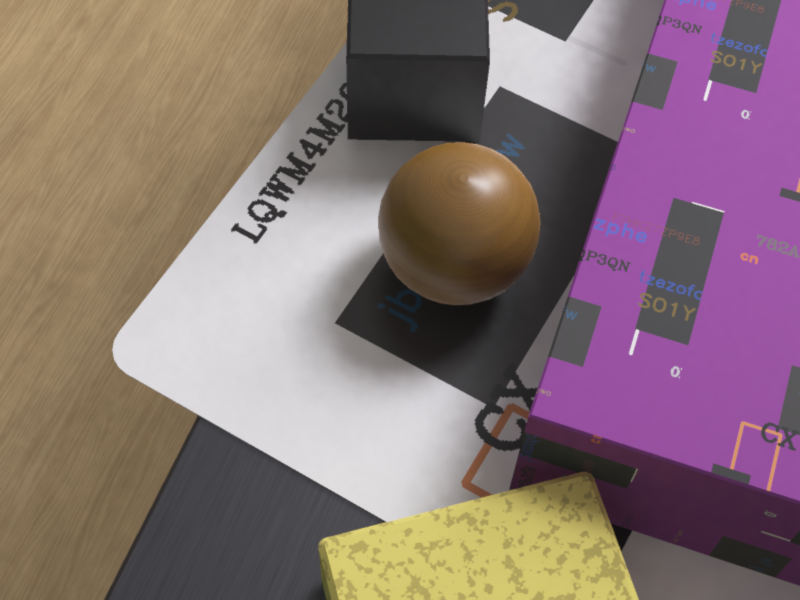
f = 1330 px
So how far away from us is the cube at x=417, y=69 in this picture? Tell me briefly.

About 47.9 centimetres from the camera.

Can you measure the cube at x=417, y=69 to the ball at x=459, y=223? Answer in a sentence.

They're about 7.2 centimetres apart.

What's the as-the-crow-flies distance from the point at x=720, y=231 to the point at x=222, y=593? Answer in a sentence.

I'd say 19.9 centimetres.

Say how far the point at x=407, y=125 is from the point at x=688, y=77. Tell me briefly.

About 10.9 centimetres apart.

